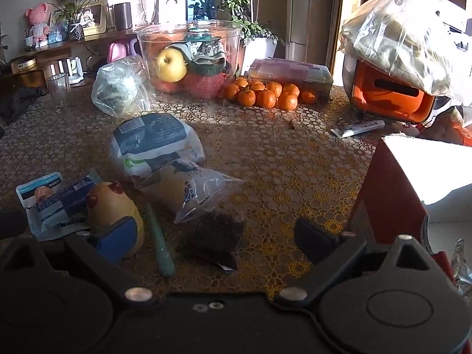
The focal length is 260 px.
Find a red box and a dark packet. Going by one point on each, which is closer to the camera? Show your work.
Red box: pixel (395, 199), depth ≈ 16.2 cm
Dark packet: pixel (214, 236), depth ≈ 22.5 cm
Comparison: 16.2 < 22.5
Closer: red box
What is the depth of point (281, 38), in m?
1.624
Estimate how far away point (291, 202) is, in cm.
29.0
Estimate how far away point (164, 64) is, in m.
0.469
